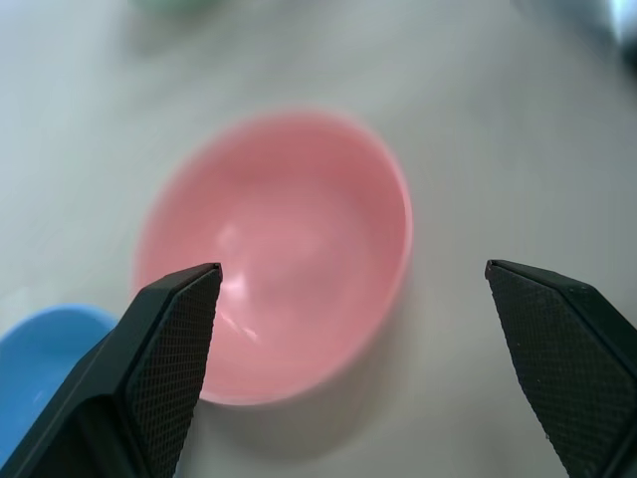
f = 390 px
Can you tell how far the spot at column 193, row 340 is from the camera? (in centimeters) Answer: about 8.0 centimeters
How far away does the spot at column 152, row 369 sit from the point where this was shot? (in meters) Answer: about 0.063 meters
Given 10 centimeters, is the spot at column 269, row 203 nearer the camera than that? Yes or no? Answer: no
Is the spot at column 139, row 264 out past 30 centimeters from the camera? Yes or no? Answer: no
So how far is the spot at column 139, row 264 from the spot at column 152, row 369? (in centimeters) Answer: about 16.5 centimeters
